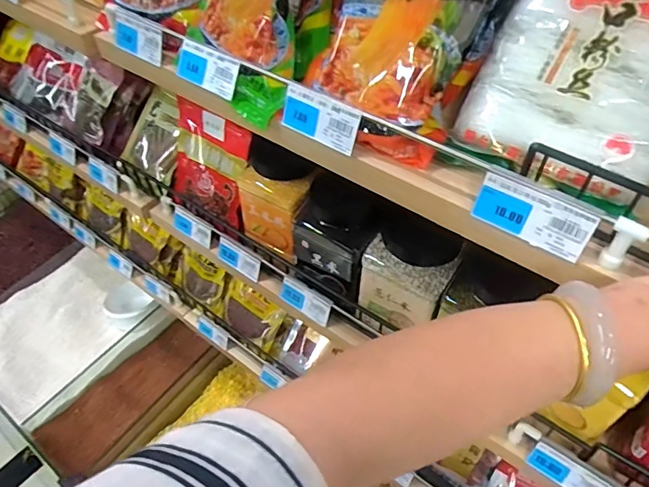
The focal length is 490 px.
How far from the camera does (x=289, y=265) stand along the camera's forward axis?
27.24 inches

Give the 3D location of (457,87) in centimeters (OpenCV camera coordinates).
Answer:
(12.4, -14.6, 45.9)

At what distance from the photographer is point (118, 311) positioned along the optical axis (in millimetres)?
1367

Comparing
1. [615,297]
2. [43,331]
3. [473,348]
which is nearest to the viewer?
[473,348]

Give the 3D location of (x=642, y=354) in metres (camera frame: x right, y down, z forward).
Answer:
(0.183, 0.064, 0.285)

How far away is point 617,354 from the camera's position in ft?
0.901

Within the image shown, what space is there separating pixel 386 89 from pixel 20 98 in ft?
3.173

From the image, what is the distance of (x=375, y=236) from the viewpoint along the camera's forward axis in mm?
595

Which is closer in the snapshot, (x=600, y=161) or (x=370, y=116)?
(x=600, y=161)

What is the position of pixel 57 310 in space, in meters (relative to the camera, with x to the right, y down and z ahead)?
(-0.732, 0.184, 1.318)

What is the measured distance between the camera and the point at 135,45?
1.876ft

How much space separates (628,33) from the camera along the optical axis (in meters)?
0.344

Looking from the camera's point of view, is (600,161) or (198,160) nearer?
(600,161)

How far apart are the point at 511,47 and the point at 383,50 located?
99 millimetres

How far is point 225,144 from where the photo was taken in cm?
71.6

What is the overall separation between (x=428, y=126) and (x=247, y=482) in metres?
0.316

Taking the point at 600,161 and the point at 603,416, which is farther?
the point at 603,416

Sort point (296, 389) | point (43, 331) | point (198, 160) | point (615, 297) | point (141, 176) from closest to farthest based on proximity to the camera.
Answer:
point (296, 389)
point (615, 297)
point (198, 160)
point (141, 176)
point (43, 331)

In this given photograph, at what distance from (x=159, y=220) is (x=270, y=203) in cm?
25.9

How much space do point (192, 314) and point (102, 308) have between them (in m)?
0.478

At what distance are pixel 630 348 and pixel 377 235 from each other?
0.340 meters

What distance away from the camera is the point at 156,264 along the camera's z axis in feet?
3.523

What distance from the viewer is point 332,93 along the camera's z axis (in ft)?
1.415
